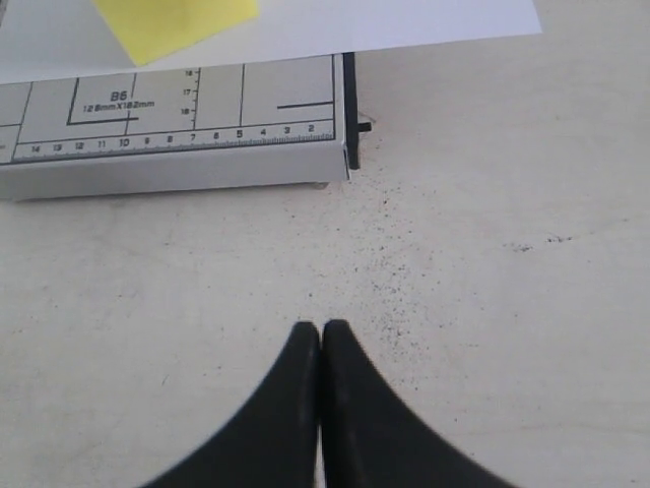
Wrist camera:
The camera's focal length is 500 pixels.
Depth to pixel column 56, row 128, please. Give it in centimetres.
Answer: 22.2
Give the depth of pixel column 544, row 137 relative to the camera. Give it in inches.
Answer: 9.1
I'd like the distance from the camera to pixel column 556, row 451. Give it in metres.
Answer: 0.183
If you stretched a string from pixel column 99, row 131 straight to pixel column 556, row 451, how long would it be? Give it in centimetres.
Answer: 22.2
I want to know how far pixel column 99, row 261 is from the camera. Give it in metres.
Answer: 0.238
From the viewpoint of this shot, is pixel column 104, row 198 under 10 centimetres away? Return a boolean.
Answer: False
